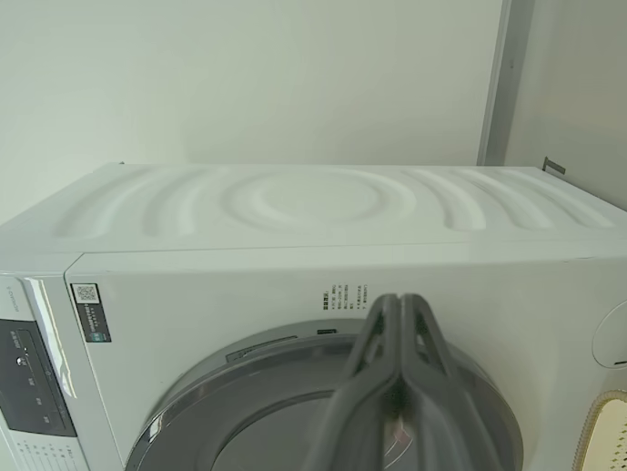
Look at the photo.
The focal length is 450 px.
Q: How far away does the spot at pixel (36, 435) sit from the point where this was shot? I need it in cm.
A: 50.0 cm.
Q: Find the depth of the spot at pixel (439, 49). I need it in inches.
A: 33.1 in.
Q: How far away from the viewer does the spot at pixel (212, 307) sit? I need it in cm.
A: 41.8 cm.
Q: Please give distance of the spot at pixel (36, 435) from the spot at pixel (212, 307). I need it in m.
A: 0.264 m.
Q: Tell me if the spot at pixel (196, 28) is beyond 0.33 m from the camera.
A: Yes.
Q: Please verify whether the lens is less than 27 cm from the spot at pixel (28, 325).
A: No.
